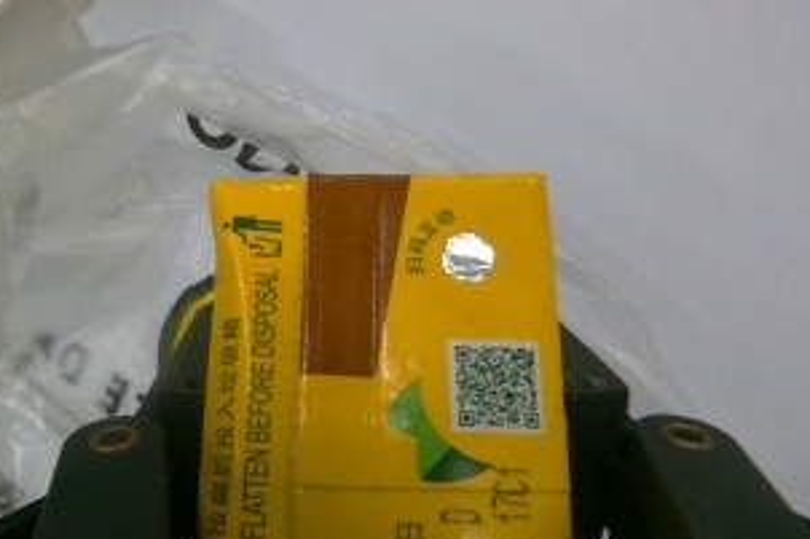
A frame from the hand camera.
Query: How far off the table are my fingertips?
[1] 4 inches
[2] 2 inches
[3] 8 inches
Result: 1
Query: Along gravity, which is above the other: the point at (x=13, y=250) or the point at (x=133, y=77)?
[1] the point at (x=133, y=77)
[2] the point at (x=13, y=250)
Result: 1
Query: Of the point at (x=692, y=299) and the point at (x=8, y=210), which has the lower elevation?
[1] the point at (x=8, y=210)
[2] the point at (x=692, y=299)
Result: 2
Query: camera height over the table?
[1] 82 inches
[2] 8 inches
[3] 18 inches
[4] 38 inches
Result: 2
